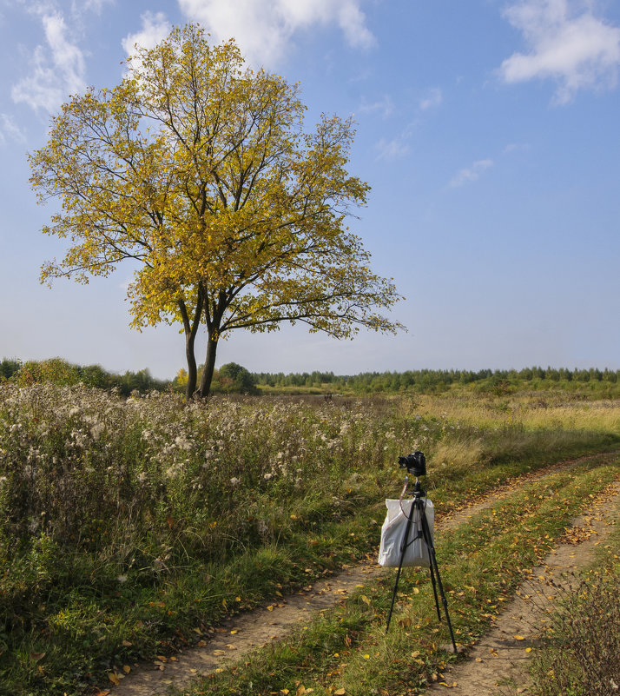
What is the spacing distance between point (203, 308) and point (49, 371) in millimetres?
7238

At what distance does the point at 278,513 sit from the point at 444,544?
97.7 inches

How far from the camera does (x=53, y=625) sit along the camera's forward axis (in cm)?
453

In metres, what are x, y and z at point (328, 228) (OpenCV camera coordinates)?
(0.75, -4.78, 20.08)

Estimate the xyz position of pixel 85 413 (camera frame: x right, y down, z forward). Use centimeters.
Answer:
(-375, 109, 836)

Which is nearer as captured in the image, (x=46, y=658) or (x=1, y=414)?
(x=46, y=658)

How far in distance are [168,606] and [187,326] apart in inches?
666

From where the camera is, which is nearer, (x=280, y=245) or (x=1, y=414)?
(x=1, y=414)

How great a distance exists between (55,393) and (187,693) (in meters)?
9.07

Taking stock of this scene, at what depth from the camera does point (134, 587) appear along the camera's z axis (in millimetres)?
5344

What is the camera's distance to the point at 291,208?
19.3 m

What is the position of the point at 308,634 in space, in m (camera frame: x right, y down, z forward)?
(-0.01, 2.78, 4.86)

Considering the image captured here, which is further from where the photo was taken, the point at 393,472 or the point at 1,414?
the point at 393,472

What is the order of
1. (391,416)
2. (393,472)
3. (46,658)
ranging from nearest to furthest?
(46,658) → (393,472) → (391,416)

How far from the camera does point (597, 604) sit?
4.00 m

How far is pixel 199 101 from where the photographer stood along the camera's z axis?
64.7 ft

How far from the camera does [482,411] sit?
23.0 meters

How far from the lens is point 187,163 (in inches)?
738

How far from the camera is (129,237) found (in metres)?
20.9

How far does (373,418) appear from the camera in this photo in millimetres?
13914

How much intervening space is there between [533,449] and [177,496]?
13.2m

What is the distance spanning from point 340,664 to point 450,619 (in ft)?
4.15

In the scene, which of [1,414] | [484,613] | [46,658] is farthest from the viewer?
[1,414]
